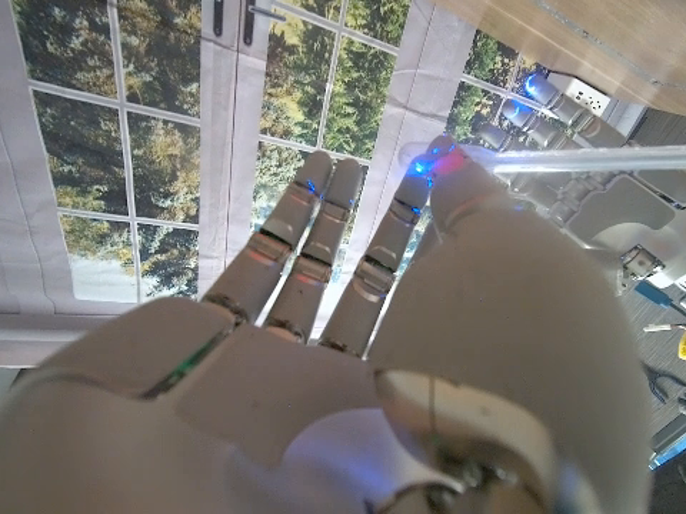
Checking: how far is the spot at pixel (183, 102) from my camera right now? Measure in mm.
575 mm, roughly.
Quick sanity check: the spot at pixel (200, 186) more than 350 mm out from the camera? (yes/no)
Yes.
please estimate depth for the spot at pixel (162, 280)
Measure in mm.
740 mm from the camera.
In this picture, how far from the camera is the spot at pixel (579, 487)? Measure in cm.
Close to 4.5 cm.
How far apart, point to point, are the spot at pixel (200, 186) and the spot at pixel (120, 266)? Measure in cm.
Around 24.2 cm, point to point.
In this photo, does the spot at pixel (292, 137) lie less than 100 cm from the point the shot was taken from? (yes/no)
Yes.
